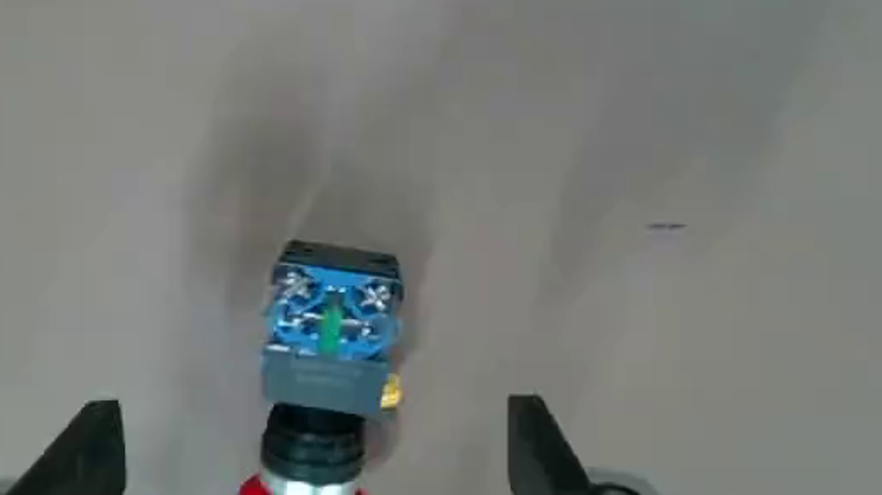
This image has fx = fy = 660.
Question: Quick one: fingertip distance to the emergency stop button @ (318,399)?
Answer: 0.020 m

